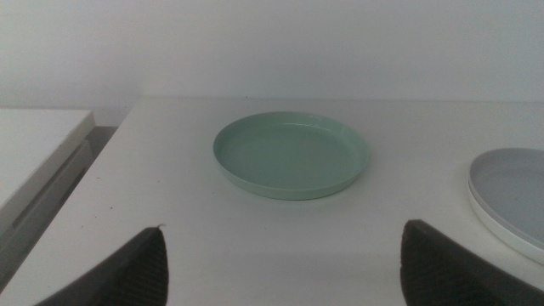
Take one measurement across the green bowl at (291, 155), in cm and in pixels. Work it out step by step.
True size ~ 18.4 cm
Edges: (215, 155), (369, 155)
Apparent size = 369 - 215 = 154 px
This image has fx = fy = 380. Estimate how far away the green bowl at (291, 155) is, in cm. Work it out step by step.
Distance = focal length * true size / apparent size = 380 * 18.4 / 154 = 45.4 cm
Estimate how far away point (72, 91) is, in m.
0.62
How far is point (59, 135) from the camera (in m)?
0.51
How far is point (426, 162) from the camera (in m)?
0.47
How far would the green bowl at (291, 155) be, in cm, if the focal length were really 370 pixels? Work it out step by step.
Distance = focal length * true size / apparent size = 370 * 18.4 / 154 = 44.2 cm
